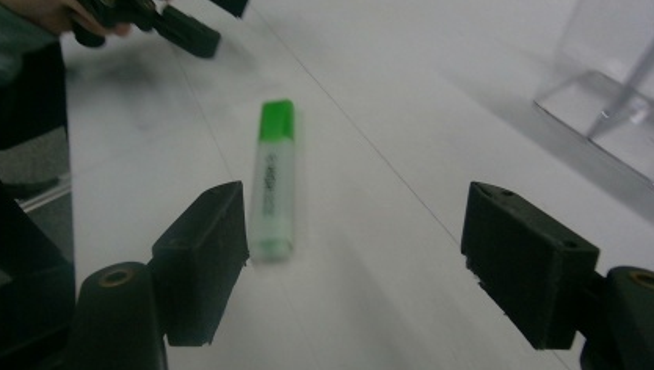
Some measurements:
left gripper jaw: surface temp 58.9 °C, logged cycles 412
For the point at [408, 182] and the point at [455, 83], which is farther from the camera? the point at [455, 83]
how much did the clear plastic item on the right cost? The photo doesn't show its price, so I can't tell.
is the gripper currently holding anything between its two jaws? No, nothing is gripped.
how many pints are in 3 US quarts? 6 US pints
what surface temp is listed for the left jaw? 58.9 °C
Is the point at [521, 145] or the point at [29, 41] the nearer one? the point at [521, 145]
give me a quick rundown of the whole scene A wrist or hand-held camera looks down at a white table, with two black gripper jaws at the bottom edges. A highlighter with a green cap lies between them, and a clear plastic item sits at the right. At the top left, part of a hand is next to some black equipment.
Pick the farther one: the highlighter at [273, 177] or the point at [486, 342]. the highlighter at [273, 177]
